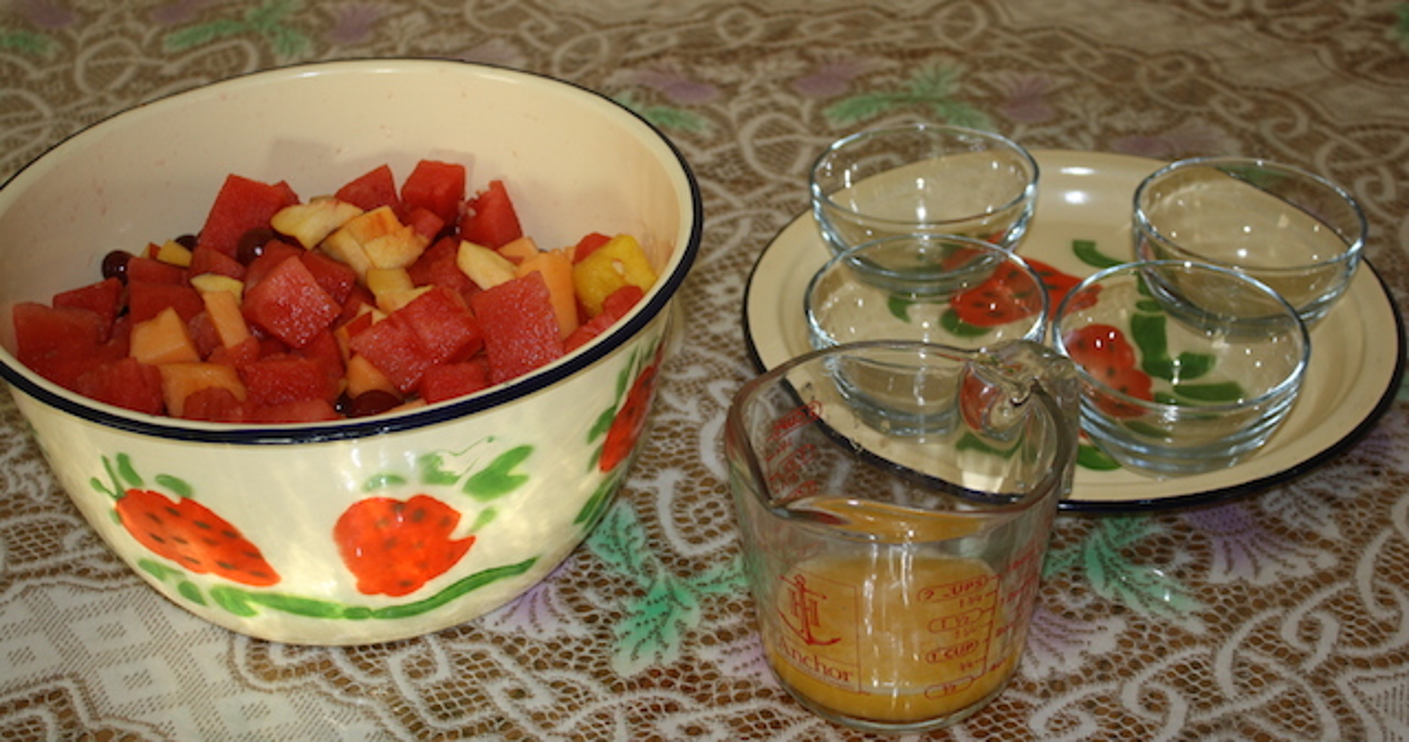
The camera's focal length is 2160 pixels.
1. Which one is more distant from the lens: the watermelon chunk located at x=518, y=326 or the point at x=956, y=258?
point at x=956, y=258
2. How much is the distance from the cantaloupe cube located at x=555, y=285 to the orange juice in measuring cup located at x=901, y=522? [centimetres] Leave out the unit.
17.6
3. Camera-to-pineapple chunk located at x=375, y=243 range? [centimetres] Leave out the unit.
86.6
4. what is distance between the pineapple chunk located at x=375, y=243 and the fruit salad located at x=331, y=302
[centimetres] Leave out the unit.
4.0
